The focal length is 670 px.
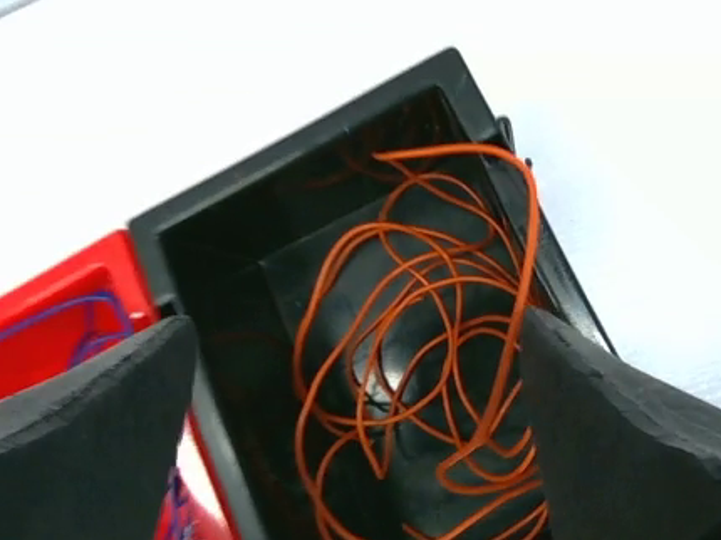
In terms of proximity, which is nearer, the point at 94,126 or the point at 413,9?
the point at 413,9

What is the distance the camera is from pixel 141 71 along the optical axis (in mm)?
311

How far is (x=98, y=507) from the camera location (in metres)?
0.10

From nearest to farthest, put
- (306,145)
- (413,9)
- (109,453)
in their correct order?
1. (109,453)
2. (306,145)
3. (413,9)

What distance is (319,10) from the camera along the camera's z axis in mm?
290

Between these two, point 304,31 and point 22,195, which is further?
point 22,195

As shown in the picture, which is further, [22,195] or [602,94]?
[22,195]

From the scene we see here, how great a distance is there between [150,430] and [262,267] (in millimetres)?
162

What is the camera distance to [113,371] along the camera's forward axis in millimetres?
108

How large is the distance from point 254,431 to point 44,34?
239 mm

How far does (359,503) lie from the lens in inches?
9.91

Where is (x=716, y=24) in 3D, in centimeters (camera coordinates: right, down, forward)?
(13.8, -9.5, 24.7)

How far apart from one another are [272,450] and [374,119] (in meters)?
0.11

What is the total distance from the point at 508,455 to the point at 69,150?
9.54 inches

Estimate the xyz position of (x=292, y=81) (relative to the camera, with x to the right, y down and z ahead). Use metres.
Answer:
(-0.030, -0.084, 0.291)

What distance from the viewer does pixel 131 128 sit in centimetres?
31.0

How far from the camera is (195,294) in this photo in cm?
21.5

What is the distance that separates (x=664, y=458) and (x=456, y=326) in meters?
0.18

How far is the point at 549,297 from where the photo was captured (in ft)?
0.59

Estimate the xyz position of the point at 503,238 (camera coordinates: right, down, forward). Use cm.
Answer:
(5.5, -1.2, 25.4)

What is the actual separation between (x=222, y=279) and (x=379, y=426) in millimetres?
84

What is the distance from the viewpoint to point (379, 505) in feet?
0.84

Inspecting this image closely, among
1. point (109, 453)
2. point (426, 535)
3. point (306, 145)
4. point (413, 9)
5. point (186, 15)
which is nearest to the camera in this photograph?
point (109, 453)
